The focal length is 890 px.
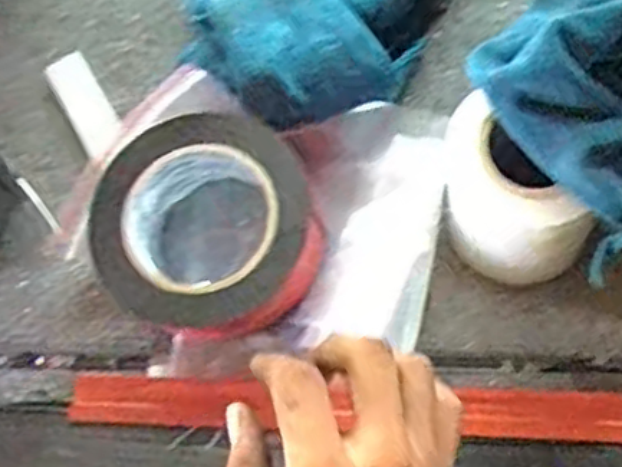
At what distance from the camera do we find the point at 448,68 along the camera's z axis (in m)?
0.571

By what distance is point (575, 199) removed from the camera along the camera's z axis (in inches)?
16.52

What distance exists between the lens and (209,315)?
483mm

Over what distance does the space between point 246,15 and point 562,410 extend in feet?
0.948

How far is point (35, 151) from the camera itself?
59.0 centimetres

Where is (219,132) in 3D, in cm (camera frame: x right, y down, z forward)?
(-5.0, -5.8, 52.3)

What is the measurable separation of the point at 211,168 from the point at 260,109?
0.044 meters

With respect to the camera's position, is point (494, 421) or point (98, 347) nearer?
point (494, 421)

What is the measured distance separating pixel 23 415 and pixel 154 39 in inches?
9.78

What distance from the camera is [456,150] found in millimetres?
466

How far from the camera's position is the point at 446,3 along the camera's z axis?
0.581m

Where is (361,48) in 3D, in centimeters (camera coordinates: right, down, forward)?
(3.2, -11.1, 53.3)

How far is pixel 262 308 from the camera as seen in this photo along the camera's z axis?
48.4cm

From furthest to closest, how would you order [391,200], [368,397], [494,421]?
[391,200]
[494,421]
[368,397]

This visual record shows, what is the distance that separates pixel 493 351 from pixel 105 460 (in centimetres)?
21.9

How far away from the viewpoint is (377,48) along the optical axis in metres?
0.543

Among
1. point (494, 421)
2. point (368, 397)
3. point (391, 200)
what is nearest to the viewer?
point (368, 397)

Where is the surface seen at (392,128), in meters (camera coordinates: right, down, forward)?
(0.050, -0.063, 0.532)

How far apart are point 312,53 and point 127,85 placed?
13.1cm

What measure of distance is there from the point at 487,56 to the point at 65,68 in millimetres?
286

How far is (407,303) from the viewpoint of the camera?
511mm

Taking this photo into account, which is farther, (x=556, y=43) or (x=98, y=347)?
(x=98, y=347)
